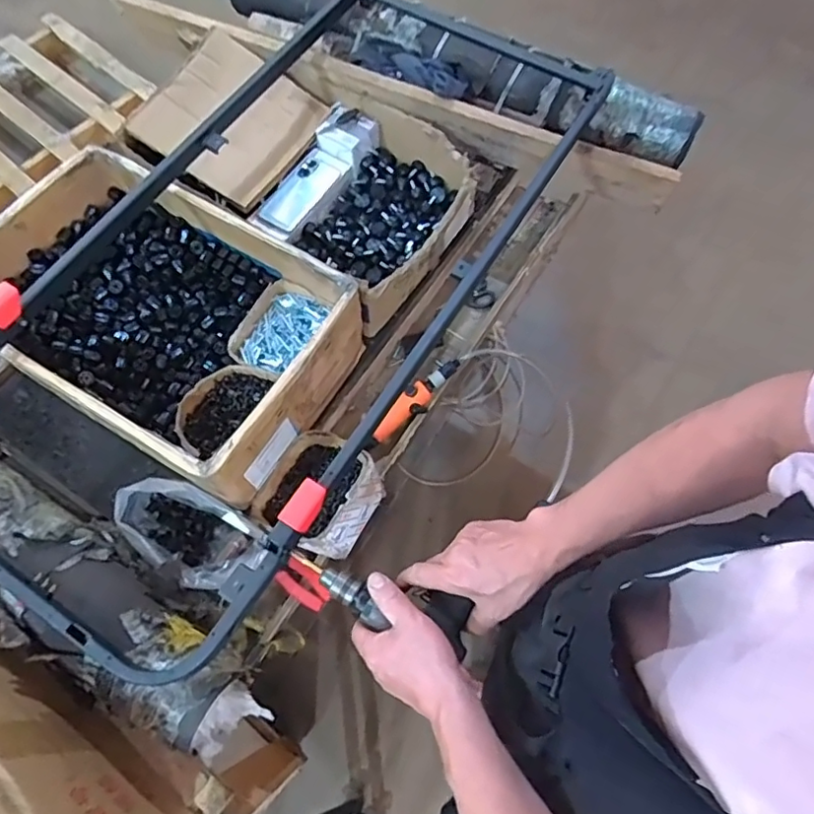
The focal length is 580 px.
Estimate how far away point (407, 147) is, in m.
0.939
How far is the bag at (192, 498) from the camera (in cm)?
80.7
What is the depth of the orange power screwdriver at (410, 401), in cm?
93.7
